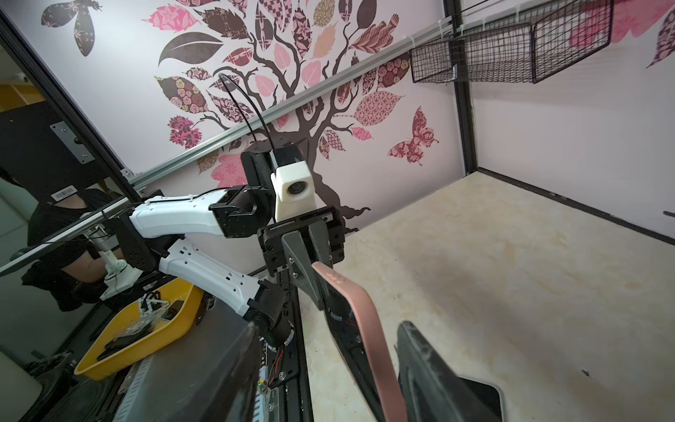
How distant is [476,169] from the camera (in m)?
0.86

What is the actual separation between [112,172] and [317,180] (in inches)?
22.36

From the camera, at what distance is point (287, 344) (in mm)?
548

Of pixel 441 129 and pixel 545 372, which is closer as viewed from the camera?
pixel 545 372

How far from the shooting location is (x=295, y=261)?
247 mm

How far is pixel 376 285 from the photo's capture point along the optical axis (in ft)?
1.96

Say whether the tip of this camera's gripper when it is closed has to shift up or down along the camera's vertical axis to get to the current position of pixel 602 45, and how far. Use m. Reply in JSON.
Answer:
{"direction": "up", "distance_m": 0.294}

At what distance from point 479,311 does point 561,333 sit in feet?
0.37

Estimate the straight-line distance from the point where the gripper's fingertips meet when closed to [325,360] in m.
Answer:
0.48

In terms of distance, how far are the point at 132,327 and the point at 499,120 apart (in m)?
1.35

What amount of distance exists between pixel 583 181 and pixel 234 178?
2.984 ft

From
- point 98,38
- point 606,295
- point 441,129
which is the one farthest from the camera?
point 441,129

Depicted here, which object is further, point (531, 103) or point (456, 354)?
point (531, 103)

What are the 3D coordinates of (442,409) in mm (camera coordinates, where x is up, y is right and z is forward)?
(-50, 29, 60)

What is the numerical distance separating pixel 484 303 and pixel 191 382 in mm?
686

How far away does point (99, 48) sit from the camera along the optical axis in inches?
22.06

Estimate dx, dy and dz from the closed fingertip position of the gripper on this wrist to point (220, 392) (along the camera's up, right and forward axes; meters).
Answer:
(0.002, -0.028, -0.031)

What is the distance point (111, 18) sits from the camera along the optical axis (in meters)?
0.55

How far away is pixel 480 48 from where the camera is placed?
648 mm

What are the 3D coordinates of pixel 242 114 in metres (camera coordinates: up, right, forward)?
(0.225, -0.237, 0.661)

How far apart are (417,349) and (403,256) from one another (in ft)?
1.96

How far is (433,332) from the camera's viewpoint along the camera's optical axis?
0.46 meters

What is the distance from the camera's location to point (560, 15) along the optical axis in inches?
18.22

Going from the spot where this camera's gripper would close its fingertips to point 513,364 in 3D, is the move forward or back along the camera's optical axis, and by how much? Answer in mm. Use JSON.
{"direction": "forward", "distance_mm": 279}

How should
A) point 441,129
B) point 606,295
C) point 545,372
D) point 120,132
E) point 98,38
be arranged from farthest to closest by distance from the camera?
point 441,129 > point 120,132 > point 98,38 > point 606,295 > point 545,372

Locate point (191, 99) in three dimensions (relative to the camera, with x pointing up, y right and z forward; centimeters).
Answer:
(25.4, -36.7, 63.8)

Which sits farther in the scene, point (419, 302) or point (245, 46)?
point (245, 46)
